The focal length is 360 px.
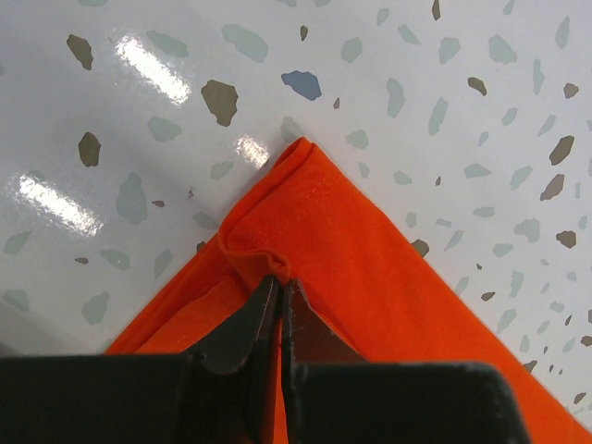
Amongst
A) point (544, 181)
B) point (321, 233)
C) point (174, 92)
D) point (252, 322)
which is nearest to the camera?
point (252, 322)

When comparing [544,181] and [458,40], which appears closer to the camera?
[458,40]

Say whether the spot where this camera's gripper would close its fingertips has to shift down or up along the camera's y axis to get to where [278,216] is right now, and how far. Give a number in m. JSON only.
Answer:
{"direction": "up", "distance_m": 0.028}

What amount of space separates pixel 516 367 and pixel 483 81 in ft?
0.618

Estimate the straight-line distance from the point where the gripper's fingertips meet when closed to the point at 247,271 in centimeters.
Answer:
2.5

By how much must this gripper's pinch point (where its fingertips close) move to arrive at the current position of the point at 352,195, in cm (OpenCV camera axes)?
(3.3, -3.9, 3.0)

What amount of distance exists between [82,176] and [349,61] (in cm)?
12.9

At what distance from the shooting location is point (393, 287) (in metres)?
0.198

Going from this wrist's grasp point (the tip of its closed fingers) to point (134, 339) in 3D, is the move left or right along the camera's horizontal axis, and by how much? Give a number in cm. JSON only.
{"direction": "left", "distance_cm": 7.1}

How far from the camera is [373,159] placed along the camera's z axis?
185 millimetres

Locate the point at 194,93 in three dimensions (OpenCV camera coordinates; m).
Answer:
(-0.046, -0.057, 0.155)

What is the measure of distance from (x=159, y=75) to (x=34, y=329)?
0.126 m

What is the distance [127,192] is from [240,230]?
0.170 ft

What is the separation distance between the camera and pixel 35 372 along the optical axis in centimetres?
3.2

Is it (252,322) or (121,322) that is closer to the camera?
(252,322)

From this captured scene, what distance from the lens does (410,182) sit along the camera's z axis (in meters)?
0.194

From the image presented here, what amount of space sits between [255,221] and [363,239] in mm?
57

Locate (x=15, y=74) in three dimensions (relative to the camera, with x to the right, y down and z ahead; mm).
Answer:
(-110, -58, 137)

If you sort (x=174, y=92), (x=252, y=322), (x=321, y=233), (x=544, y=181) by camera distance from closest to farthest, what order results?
(x=252, y=322) < (x=174, y=92) < (x=321, y=233) < (x=544, y=181)

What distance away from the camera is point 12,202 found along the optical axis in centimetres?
14.6

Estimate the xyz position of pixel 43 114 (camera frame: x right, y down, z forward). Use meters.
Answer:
(-0.103, -0.044, 0.142)

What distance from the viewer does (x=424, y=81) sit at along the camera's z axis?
0.182 m

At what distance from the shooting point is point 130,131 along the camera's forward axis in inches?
5.98

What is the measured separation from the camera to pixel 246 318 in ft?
0.321

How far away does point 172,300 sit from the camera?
168 millimetres

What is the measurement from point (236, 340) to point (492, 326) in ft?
0.702
